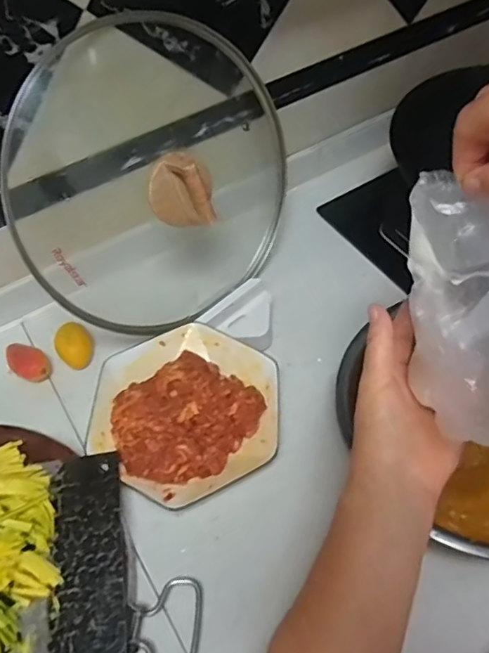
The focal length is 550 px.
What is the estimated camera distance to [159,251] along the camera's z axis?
729 millimetres

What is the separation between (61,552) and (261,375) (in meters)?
0.261

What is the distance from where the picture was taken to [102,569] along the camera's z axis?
0.476 metres

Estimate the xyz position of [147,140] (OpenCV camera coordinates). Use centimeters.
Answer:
(-11.1, -21.4, 63.4)

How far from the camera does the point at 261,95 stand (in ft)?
2.063

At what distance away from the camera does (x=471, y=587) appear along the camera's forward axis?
48.1 cm

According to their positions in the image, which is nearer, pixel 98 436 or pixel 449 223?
pixel 449 223

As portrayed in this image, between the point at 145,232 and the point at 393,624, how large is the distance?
0.545 metres

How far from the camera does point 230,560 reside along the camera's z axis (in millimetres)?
525

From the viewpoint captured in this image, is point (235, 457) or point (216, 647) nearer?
point (216, 647)

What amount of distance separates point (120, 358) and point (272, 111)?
1.097 ft

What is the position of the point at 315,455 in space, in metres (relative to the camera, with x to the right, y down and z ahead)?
(0.074, 0.135, 0.578)

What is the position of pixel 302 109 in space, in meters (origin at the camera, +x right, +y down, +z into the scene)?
(0.085, -0.318, 0.809)

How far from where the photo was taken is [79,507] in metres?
0.510

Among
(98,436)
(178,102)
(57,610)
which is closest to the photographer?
(57,610)

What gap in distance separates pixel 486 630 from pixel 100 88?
657 millimetres

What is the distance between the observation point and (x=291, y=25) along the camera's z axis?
2.085ft

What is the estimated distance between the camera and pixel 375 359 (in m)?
0.379

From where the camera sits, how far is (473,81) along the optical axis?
650 mm

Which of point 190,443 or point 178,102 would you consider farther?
point 178,102

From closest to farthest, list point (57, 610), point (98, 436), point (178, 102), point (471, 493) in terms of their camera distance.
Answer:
point (57, 610) < point (471, 493) < point (98, 436) < point (178, 102)

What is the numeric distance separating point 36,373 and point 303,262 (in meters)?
0.356

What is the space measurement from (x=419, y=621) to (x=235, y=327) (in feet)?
1.159
